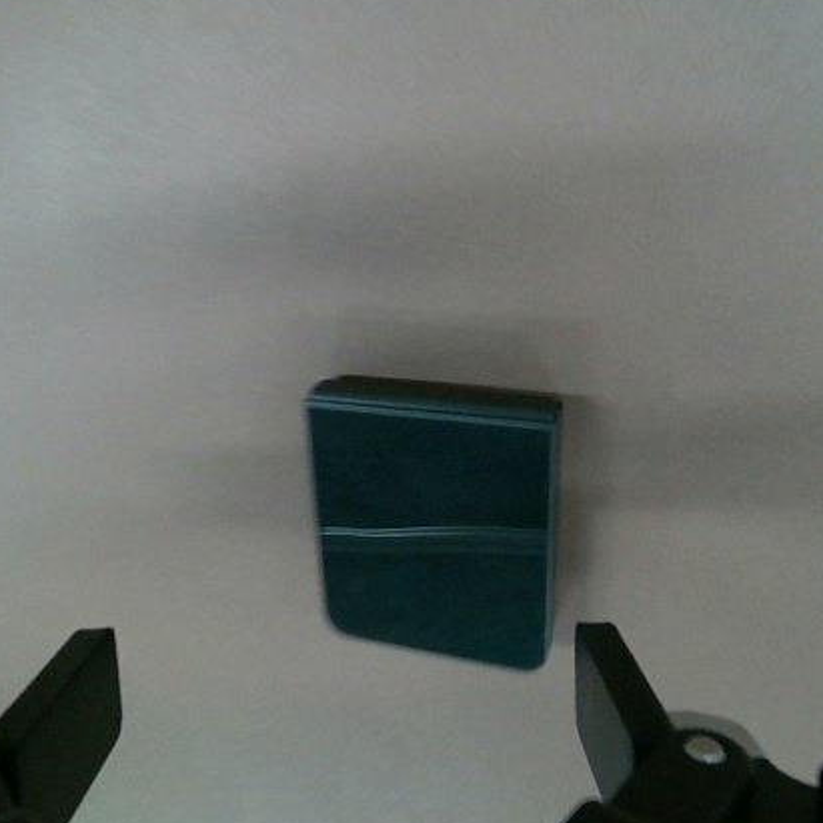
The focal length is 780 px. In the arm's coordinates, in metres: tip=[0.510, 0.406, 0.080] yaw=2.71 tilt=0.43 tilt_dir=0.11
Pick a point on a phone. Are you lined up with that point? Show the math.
Phone: at (433, 527)
Going straight down, the gripper lands at: (427, 520)
Offset right in the picture ≈ 0.002 m
Offset up in the picture ≈ -0.001 m
Picture right, in the arm's axes = (cos(yaw), sin(yaw)) = (cos(2.71), sin(2.71)) = (-0.908, 0.418)
Picture up, in the arm's axes = (-sin(yaw), cos(yaw)) = (-0.418, -0.908)
Move = offset right × picture right + offset up × picture up = 0.002 × (-0.908, 0.418) + (-0.001) × (-0.418, -0.908) = (-0.001, 0.002) m
Target = tip + move = (0.510, 0.406) + (-0.001, 0.002) = (0.509, 0.408) m
Length of the move = √((-0.001)² + 0.002²) = 0.002 m
Lined up (within 0.02 m)? 0.002 < 0.02, so yes
